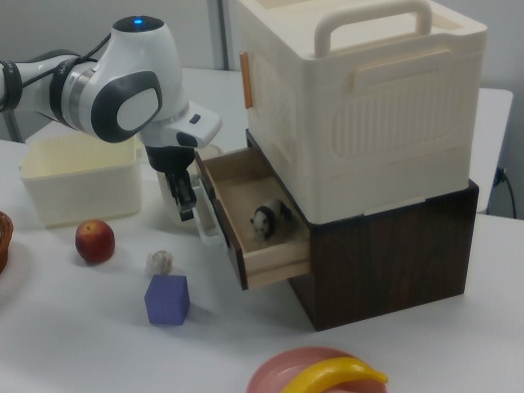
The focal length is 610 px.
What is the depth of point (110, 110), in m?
0.767
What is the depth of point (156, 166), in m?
0.933
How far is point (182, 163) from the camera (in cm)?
92.9
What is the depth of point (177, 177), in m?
0.940
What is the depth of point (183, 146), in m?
0.914
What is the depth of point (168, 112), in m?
0.859
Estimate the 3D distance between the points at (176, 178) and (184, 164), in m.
0.026
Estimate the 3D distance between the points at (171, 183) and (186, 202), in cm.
4.5
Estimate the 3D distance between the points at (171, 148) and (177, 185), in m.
0.067
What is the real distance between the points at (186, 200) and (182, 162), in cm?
5.8
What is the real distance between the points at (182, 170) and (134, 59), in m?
0.209
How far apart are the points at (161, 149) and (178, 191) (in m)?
0.091
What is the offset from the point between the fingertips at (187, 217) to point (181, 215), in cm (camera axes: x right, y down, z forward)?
-1.0, -0.4, -1.7
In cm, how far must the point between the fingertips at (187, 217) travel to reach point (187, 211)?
3.0
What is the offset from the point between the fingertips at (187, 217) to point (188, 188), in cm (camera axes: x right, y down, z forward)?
0.3, -4.6, -5.7
